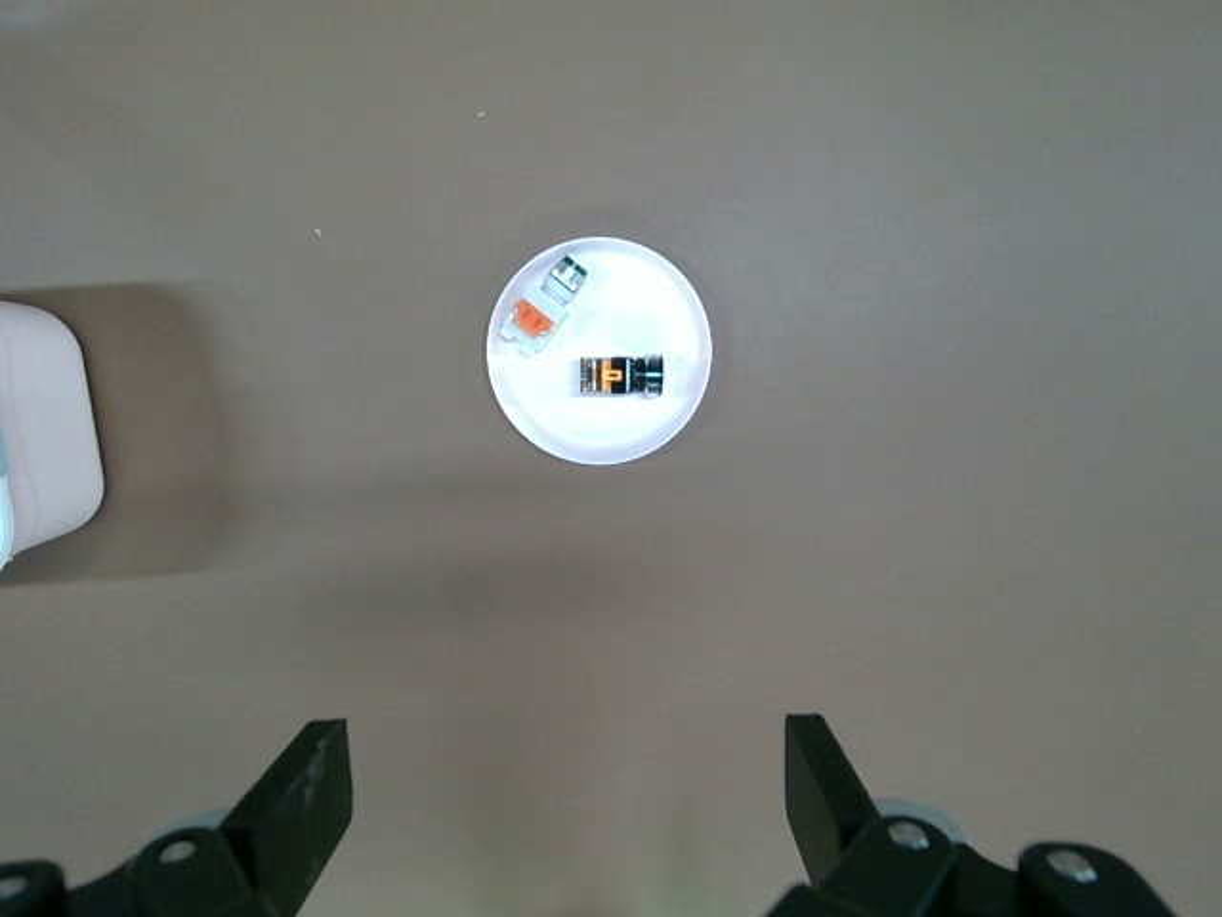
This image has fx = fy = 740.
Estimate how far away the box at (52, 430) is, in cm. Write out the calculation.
Physical span ≈ 18.6 cm
Edge pixels: (52, 314), (52, 539)
Span in pixels = 539 - 314 = 225 px
Distance from the camera = focal length · physical span / span in pixels = 740 · 18.6 / 225 = 61.2 cm
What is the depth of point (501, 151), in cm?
59.9
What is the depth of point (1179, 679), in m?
0.64
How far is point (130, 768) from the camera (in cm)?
69.1
